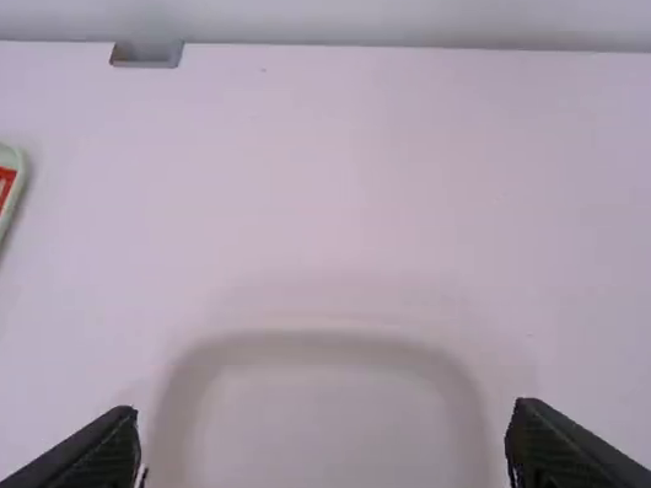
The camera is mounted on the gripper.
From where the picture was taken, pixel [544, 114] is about 39.8 cm away.
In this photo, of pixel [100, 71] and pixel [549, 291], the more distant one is pixel [100, 71].
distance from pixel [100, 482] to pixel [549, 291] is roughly 31.3 cm
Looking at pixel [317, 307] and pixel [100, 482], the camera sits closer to pixel [100, 482].
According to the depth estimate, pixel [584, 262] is 33.6 cm from the camera.
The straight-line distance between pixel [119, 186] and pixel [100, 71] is 13.2 cm.
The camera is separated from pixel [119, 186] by 37.4 cm.
